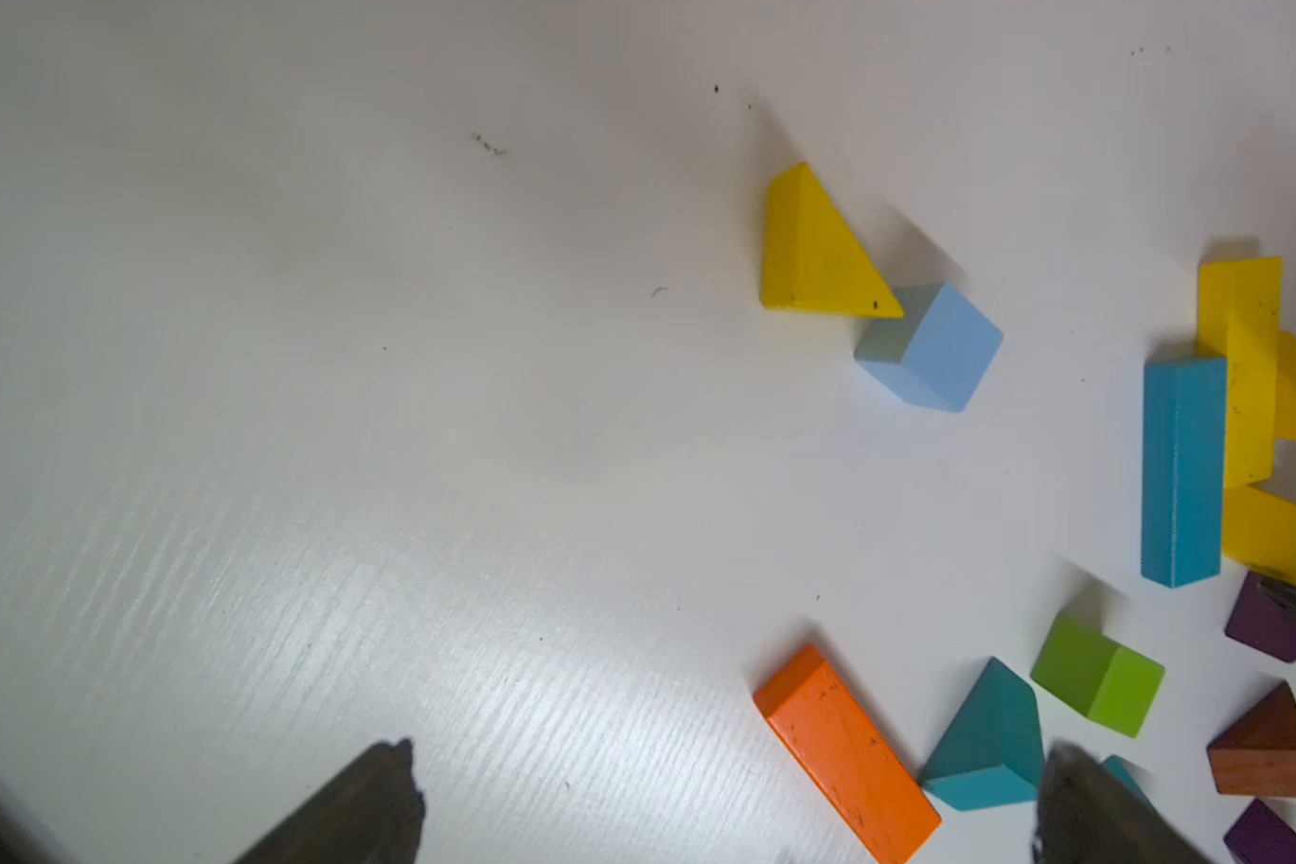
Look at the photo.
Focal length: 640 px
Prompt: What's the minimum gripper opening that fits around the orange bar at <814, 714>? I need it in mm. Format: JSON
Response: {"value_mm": 28}

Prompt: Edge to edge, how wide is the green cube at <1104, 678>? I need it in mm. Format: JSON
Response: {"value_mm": 28}

